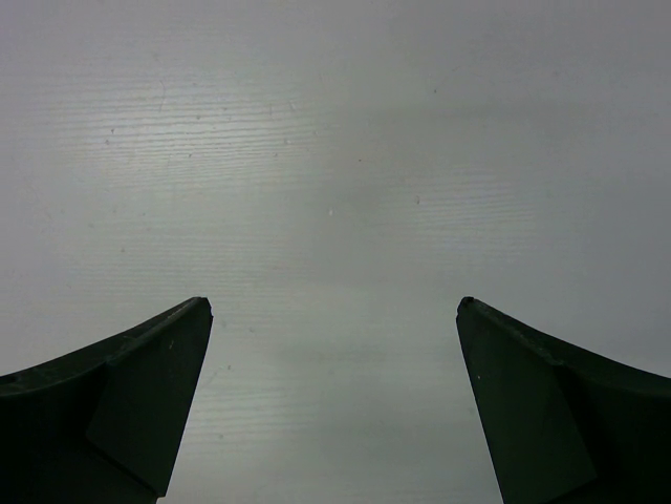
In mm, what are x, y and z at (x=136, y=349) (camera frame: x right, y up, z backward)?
(-46, -23, -96)

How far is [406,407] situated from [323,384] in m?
0.05

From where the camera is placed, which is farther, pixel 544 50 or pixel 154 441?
pixel 544 50

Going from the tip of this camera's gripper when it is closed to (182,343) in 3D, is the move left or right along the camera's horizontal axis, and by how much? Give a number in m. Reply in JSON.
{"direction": "left", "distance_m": 0.045}

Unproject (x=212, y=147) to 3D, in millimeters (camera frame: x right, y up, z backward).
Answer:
(-73, 62, -251)

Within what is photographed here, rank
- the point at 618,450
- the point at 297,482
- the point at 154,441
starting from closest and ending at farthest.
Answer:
the point at 618,450 → the point at 154,441 → the point at 297,482

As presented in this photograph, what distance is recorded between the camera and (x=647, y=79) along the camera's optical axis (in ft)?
0.81

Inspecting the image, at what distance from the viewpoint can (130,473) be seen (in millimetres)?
93

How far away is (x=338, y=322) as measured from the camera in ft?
0.81

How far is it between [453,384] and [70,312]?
9.32 inches

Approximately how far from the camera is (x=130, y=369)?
93 millimetres

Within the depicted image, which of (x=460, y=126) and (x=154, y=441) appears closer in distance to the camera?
(x=154, y=441)

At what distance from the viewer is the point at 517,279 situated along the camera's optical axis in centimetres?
24.8

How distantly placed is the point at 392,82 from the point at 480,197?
0.289 feet

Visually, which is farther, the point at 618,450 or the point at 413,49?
the point at 413,49

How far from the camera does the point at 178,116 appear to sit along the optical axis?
9.90 inches

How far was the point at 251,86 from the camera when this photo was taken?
0.25 metres

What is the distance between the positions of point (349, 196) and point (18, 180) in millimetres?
205

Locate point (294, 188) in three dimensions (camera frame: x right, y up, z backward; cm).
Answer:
(-2.3, 3.7, -25.0)

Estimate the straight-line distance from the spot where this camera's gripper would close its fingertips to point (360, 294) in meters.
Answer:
0.10

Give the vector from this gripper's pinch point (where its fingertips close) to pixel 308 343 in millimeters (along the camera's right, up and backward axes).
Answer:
(-14, -35, -99)

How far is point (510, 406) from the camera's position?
0.10 metres

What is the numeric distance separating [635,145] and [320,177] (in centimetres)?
19.3

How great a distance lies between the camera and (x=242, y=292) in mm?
249

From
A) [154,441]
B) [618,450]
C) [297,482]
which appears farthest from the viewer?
[297,482]

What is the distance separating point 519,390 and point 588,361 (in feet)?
0.06

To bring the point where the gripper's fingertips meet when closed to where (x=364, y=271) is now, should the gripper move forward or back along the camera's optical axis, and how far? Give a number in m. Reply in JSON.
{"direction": "forward", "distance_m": 0.100}
